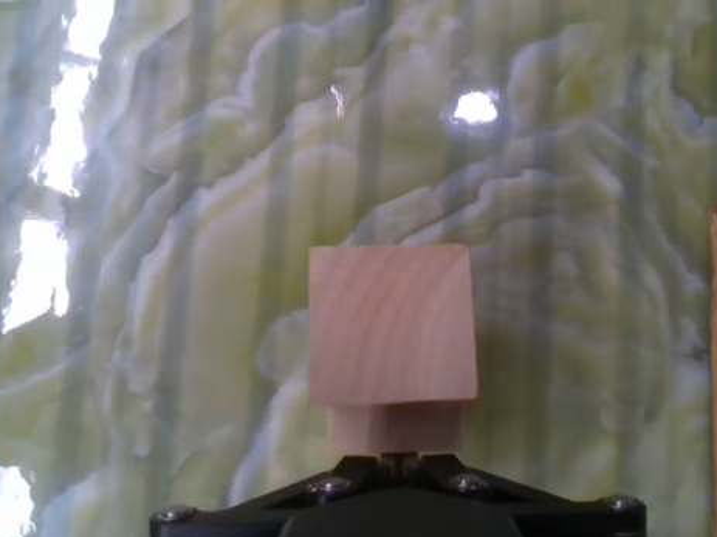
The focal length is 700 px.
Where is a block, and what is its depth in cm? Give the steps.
Position in the image: (394, 356)
Endpoints: (310, 327), (473, 324)
Size in the image = √((473 − 310)² + (327 − 324)²) = 163 px
Real size ≈ 3.8 cm
Distance from the camera = focal length × real size / size in the image = 700 × 3.8 / 163 = 16.3 cm
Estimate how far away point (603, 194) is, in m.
0.317
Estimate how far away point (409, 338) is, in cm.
16.4
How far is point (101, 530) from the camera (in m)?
0.295
